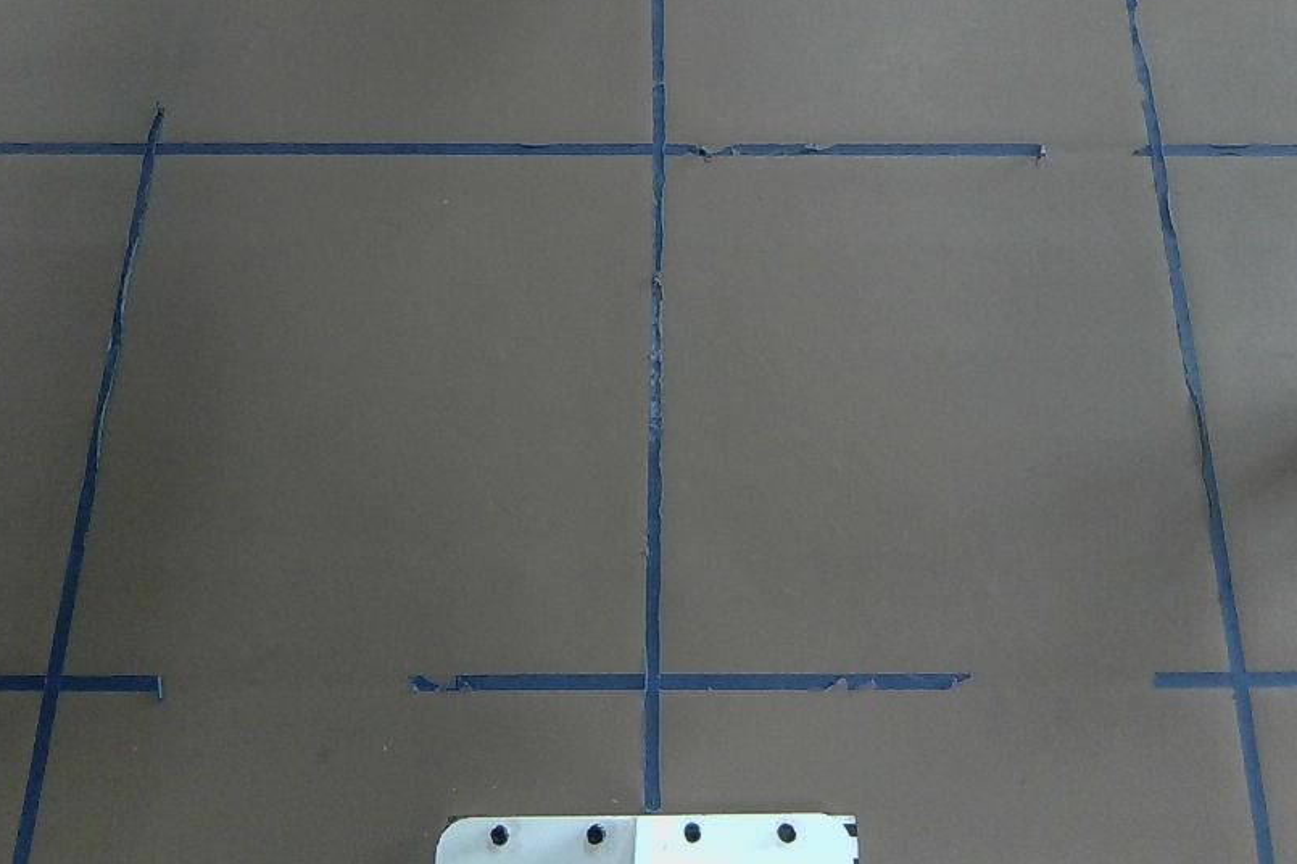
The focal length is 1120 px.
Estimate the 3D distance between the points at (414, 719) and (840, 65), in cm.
59.3
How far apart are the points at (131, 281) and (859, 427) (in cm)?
56.3
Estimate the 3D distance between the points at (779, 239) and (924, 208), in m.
0.117
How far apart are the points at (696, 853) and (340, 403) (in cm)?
39.3
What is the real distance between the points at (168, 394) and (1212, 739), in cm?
77.1
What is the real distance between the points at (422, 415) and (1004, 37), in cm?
56.2
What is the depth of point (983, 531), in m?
0.791
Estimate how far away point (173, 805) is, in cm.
72.6
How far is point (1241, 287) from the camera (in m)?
0.858
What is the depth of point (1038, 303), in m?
0.854
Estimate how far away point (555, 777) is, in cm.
73.5
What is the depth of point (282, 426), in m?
0.818
